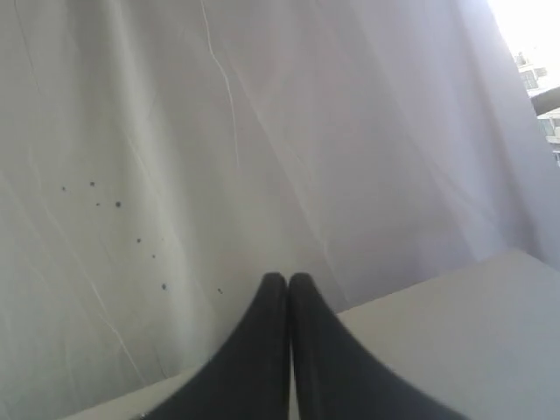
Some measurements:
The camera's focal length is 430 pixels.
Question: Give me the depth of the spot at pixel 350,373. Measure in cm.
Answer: 7.1

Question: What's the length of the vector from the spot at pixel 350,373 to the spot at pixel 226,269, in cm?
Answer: 80.6

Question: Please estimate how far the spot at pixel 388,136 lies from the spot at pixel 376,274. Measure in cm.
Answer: 26.2

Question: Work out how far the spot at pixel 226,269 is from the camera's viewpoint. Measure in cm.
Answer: 85.8

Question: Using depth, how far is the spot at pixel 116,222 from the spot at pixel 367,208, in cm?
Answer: 50.5

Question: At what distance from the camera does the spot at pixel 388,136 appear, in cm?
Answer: 79.1

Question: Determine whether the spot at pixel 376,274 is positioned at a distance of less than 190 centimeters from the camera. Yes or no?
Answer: Yes

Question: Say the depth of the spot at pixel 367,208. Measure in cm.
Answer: 81.1

